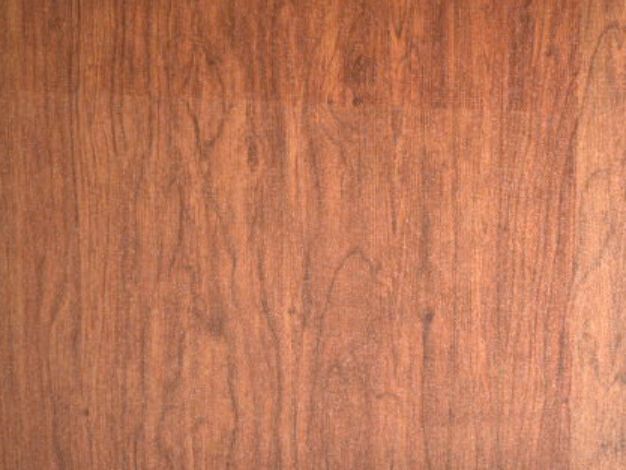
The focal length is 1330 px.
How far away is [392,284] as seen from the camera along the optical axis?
3263mm

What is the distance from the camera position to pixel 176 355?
10.4 feet

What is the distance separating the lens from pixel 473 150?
3.30m

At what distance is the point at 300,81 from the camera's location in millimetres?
3216

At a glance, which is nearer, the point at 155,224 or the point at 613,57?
the point at 155,224

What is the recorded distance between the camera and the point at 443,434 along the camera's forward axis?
10.8ft

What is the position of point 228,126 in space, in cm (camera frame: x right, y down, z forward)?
(-19, -25, 319)

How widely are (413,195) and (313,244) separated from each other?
0.90 ft

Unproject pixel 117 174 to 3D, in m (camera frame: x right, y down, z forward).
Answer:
(-0.44, -0.13, 3.14)

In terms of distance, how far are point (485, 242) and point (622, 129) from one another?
46 cm

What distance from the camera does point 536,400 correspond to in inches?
131

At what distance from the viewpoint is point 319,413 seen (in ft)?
10.6

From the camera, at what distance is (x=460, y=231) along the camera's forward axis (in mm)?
3292

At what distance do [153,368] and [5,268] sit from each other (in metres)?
0.40

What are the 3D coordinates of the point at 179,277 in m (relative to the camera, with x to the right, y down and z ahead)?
(-0.31, 0.10, 3.17)

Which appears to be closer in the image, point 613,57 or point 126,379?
point 126,379

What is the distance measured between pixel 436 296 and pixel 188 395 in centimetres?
65

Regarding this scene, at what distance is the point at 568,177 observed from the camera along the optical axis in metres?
3.34

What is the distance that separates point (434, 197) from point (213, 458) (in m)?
0.83

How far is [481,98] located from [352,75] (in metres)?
0.33
